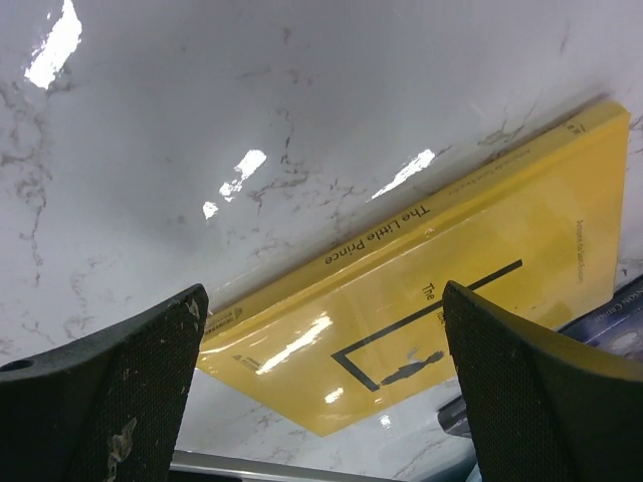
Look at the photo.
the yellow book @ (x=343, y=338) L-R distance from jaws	Right by 0.4 in.
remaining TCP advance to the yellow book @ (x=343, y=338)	0.4 in.
